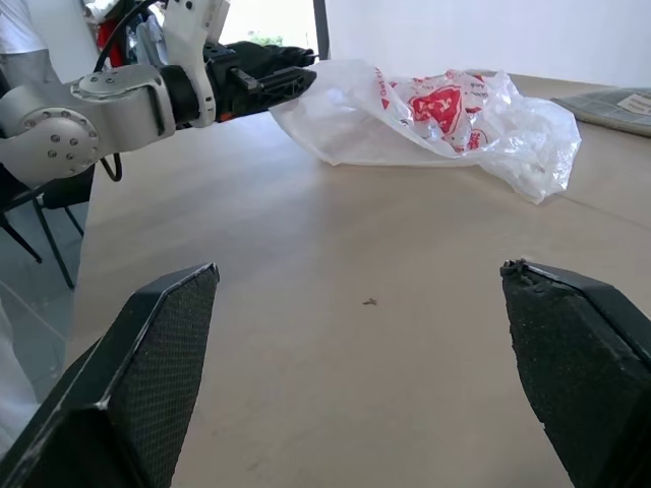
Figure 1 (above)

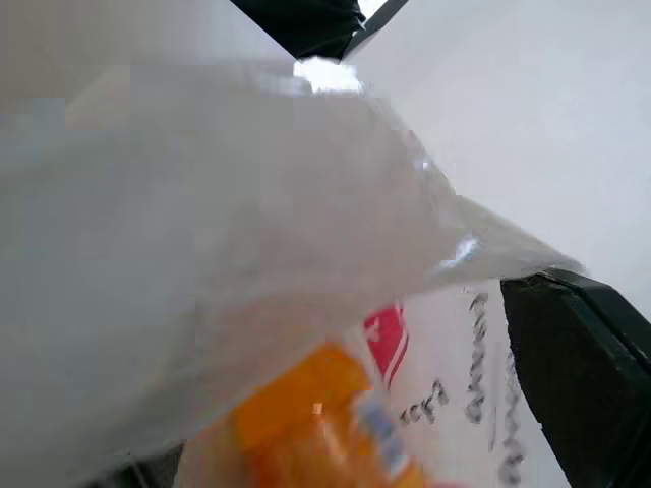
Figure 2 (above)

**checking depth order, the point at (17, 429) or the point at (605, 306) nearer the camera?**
The point at (605, 306)

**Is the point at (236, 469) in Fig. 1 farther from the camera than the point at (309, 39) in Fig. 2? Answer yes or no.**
No

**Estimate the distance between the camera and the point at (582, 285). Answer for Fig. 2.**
Around 7.6 centimetres

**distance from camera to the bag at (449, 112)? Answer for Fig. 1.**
Around 45.0 centimetres

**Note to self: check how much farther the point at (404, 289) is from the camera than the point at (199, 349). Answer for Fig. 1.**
Around 15.9 centimetres

